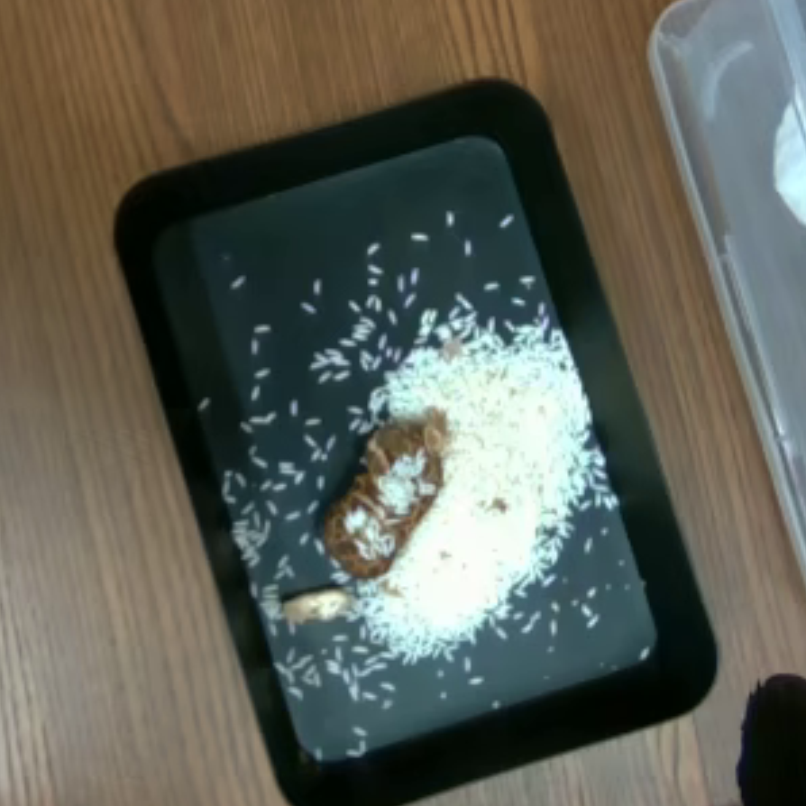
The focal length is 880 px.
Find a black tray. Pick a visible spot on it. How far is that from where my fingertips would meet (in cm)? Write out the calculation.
Where the fingertips would meet: at (319, 712), depth ≈ 9.5 cm
Black tray: at (274, 212), depth ≈ 39.6 cm
Ahead = object depth − fingertip depth = 39.6 − 9.5 = 30.1 cm
Right of the fingertips ≈ -2.3 cm
Down from the fingertips ≈ -11.9 cm
Distance = √(ahead² + right² + down²) = √(30.1² + (-2.3)² + (-11.9)²) = 32.4 cm
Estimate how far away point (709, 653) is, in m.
0.361
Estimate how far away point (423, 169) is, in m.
0.398
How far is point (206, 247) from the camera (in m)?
0.394
